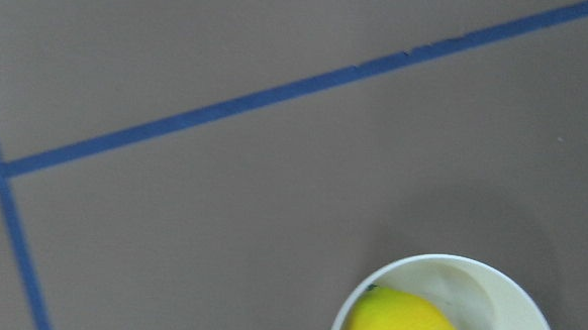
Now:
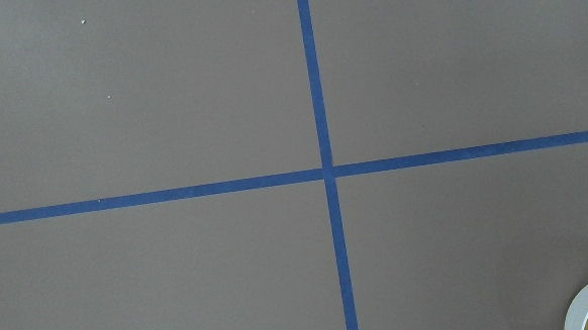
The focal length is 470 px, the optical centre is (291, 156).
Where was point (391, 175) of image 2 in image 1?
[84, 164]
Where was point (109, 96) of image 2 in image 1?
out of view
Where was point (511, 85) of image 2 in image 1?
[235, 19]
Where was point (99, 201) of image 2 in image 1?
out of view
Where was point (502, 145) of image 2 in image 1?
[230, 104]
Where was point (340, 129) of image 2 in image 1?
[9, 110]
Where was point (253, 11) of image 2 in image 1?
out of view
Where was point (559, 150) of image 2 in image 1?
[307, 101]
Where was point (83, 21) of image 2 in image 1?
out of view
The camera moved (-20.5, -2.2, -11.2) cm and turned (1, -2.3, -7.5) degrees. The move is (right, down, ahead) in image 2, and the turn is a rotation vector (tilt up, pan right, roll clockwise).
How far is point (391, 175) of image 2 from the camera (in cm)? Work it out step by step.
In image 1: (84, 164)
Lens distortion: small
Corrected for the turn = (84, 164) rotated by (-1, 2.3, 7.5) degrees = (106, 147)
Shift in x = 106 - 391 = -285 px
Pixels from centre = 106 - 291 = -185 px
Depth = (focal length · move right - pixels from centre · move ahead) / shift = (470 · (-20.5) - (-185) · (-11.2)) / (-285) = (-9635 - 2072) / (-285) = -11707 / (-285) = 41.1 cm
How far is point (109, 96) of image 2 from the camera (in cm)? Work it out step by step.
In image 1: out of view, so can't triangulate
Estimated depth ≈ 42.9 cm
